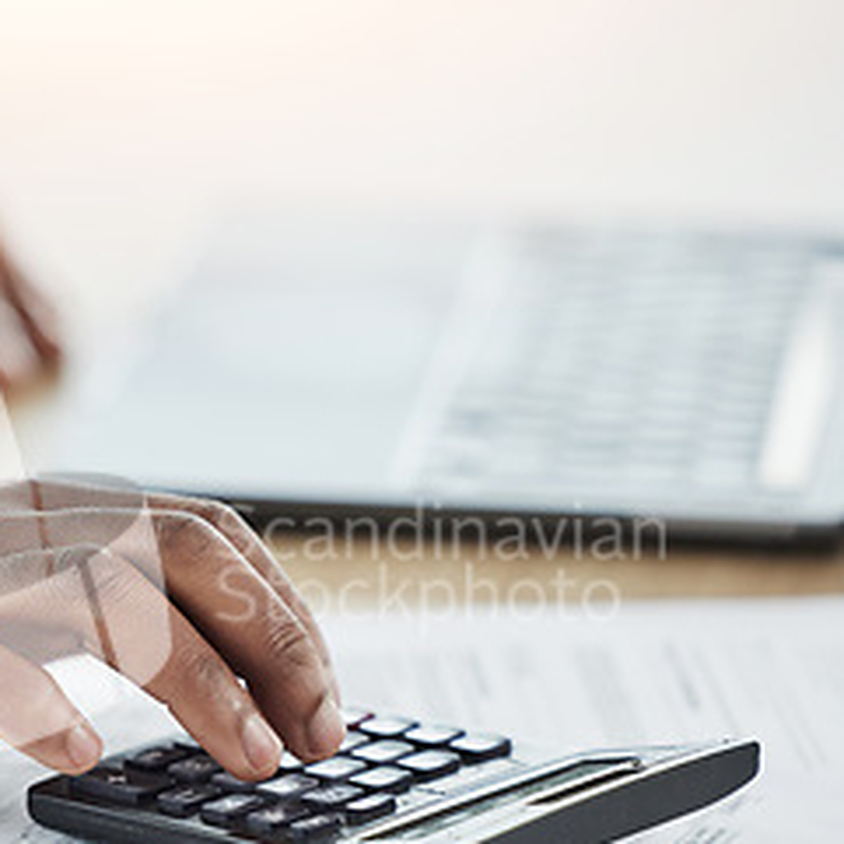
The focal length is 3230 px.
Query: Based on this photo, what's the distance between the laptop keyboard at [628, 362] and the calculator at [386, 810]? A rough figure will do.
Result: Around 32 centimeters.
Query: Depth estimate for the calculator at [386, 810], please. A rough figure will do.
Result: Around 60 centimeters.
